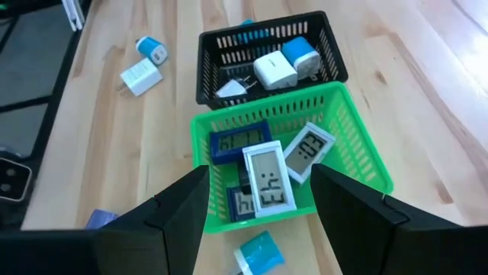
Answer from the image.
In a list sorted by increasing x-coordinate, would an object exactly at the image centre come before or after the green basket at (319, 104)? before
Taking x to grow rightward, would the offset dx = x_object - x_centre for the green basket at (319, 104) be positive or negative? positive
